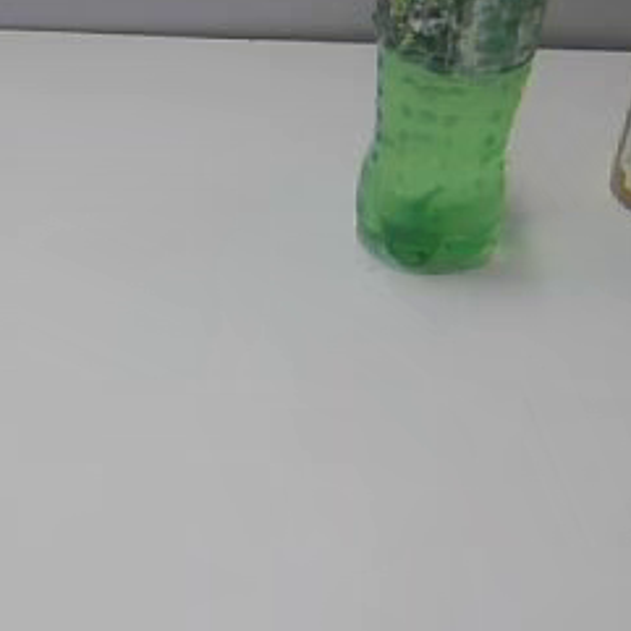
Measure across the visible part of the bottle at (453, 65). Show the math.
Real size ≈ 5.7 cm
Opposite edges: (381, 50), (524, 80)
Size in pixels = √((524 - 381)² + (80 - 50)²) = 146 px
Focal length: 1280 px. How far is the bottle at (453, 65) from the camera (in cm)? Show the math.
Depth = focal length · real size / size in pixels = 1280 · 5.7 / 146 = 50.0 cm
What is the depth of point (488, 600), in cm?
44.2
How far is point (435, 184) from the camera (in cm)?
53.8
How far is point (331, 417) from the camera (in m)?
0.505
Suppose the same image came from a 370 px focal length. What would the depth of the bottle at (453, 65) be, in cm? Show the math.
Depth = focal length · real size / size in pixels = 370 · 5.7 / 146 = 14.4 cm
